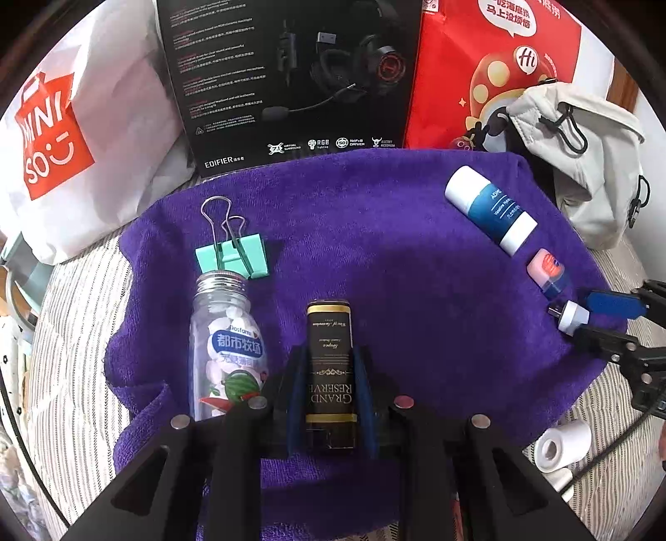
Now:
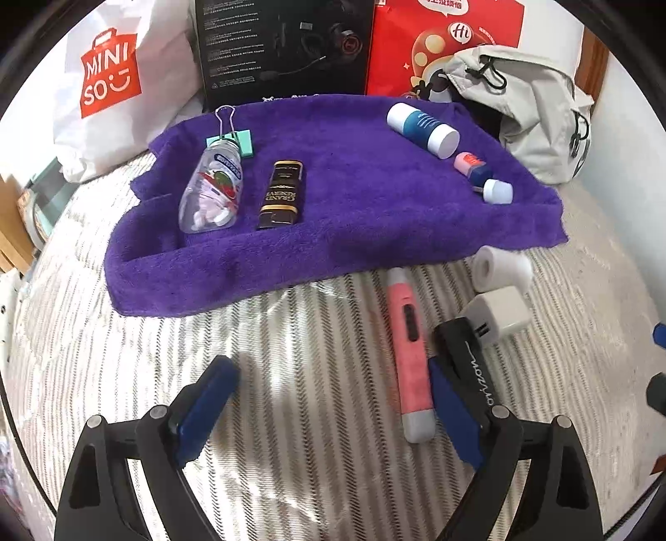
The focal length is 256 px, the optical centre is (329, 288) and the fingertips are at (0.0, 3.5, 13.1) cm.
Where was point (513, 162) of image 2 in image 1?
[585, 255]
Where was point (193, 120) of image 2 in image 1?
[174, 199]
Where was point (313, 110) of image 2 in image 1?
[347, 176]
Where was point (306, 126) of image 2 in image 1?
[340, 202]
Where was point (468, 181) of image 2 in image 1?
[542, 295]
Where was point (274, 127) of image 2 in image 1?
[293, 204]
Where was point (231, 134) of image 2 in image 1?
[232, 243]
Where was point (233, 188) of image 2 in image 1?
[257, 386]
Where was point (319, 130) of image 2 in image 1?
[358, 210]
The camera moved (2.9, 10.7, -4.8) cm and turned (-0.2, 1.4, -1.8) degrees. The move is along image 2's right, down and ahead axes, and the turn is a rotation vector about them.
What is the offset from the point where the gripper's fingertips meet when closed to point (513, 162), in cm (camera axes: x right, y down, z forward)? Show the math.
Match in image 1: (585, 255)
Lens distortion: too large to triangulate
Depth by eye ≈ 18.5 cm
Right of the camera ≈ 18.6 cm
Down from the camera ≈ -12.8 cm
From the fingertips = (right, down, depth) − fingertips = (18.6, -12.8, 18.5) − (0.0, 3.5, 13.1) = (18.6, -16.3, 5.4) cm
Between the fingers? no
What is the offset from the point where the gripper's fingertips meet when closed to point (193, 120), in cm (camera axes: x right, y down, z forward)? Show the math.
Match in image 1: (174, 199)
Lens distortion: too large to triangulate
Depth by eye ≈ 19.6 cm
Right of the camera ≈ -14.1 cm
Down from the camera ≈ -17.5 cm
From the fingertips = (right, down, depth) − fingertips = (-14.1, -17.5, 19.6) − (0.0, 3.5, 13.1) = (-14.1, -21.0, 6.5) cm
Between the fingers? no
